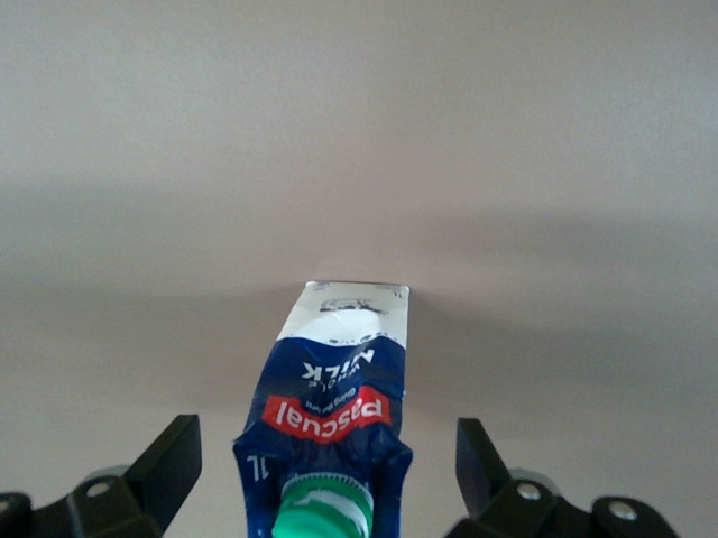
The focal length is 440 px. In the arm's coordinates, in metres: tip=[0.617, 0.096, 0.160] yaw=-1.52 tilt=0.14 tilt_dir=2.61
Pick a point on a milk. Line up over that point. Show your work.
Milk: pixel (331, 437)
Where the gripper would land: (333, 428)
Gap right in the picture ~ 0.001 m
Gap up in the picture ~ 0.001 m
Picture right, in the arm's axes = (cos(yaw), sin(yaw)) = (cos(-1.52), sin(-1.52)) = (0.051, -0.999)
Picture up, in the arm's axes = (-sin(yaw), cos(yaw)) = (0.999, 0.051)
Move = gap right * picture right + gap up * picture up = 0.001 * (0.051, -0.999) + 0.001 * (0.999, 0.051) = (0.001, -0.001) m
New position = tip + move = (0.617, 0.096) + (0.001, -0.001) = (0.618, 0.095) m
Distance to move = sqrt(0.001**2 + (-0.001)**2) = 0.001 m
Lined up to begin with (within 0.02 m)? 0.001 < 0.02, so yes
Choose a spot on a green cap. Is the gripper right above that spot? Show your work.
Green cap: pixel (323, 516)
Where the gripper would land: (333, 428)
Gap right in the picture ~ 0.002 m
Gap up in the picture ~ -0.009 m
Picture right, in the arm's axes = (cos(yaw), sin(yaw)) = (cos(-1.52), sin(-1.52)) = (0.051, -0.999)
Picture up, in the arm's axes = (-sin(yaw), cos(yaw)) = (0.999, 0.051)
Move = gap right * picture right + gap up * picture up = 0.002 * (0.051, -0.999) + (-0.009) * (0.999, 0.051) = (-0.009, -0.002) m
New position = tip + move = (0.617, 0.096) + (-0.009, -0.002) = (0.608, 0.094) m
Distance to move = sqrt((-0.009)**2 + (-0.002)**2) = 0.009 m
Lined up (within 0.02 m)? 0.009 < 0.02, so yes
